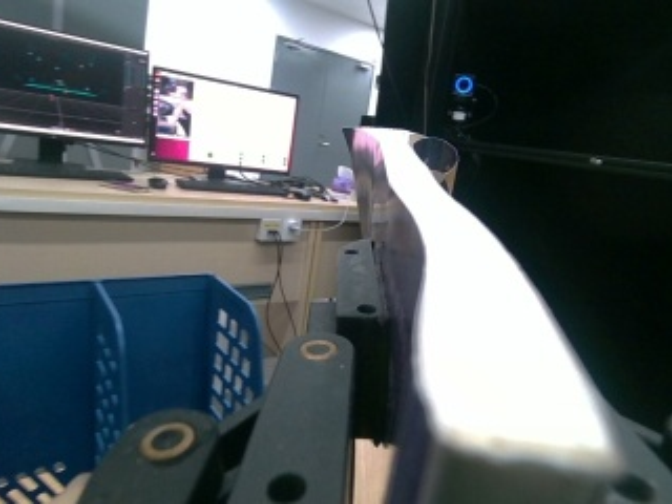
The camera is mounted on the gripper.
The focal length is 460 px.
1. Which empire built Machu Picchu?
The Inca Empire built Machu Picchu.
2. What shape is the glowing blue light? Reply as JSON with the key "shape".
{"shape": "ring"}
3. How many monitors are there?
There are two monitors.
4. Camera distance of the point at x=242, y=43?
Roughly 4.56 m.
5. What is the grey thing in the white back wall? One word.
Door
6. For this photo, is the point at x=542, y=282 or the point at x=660, y=19 closer to the camera?
The point at x=660, y=19.
7. Is it the point at x=202, y=217 or the spot at x=30, y=358 that's farther from the camera?
The point at x=202, y=217.
